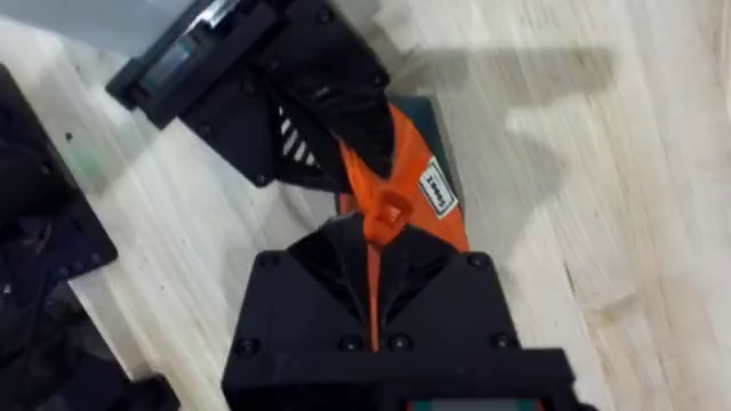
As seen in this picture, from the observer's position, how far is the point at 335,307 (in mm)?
139

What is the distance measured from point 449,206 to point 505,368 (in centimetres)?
17.1

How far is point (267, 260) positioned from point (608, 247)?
0.957ft

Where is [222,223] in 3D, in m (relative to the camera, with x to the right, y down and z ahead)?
(-0.133, 0.022, 0.376)

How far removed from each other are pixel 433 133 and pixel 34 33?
341mm

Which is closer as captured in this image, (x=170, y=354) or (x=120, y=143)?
(x=120, y=143)

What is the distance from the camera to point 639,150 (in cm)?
31.3

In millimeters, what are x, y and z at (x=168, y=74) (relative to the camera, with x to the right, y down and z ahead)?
(-82, -51, 171)

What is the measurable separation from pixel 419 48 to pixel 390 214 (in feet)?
0.577

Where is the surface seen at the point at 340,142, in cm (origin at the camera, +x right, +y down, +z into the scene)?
(-1.5, -3.0, 21.7)

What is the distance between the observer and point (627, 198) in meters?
0.324

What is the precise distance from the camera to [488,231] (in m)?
0.346

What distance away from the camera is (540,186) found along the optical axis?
330mm

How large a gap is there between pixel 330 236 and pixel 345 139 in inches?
2.29

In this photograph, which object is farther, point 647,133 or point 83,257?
point 83,257

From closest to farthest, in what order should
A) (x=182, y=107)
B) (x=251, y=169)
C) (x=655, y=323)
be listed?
(x=182, y=107), (x=251, y=169), (x=655, y=323)

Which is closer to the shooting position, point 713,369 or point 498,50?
point 498,50

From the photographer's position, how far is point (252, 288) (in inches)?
5.82

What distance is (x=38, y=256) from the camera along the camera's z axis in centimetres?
39.2

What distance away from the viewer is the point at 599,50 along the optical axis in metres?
0.298

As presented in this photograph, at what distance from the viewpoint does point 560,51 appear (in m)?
0.302

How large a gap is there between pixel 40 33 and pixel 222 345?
1.042ft

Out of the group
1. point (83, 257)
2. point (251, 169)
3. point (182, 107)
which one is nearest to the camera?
point (182, 107)
